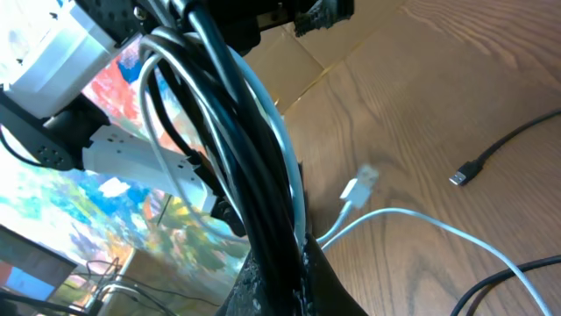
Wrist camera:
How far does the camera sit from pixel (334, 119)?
67.6 cm
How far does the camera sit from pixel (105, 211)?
136.7 cm
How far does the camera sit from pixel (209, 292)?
171.3 cm
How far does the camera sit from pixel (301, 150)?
70.7 cm
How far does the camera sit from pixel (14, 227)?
145.2 cm
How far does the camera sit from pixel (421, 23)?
63.6 cm
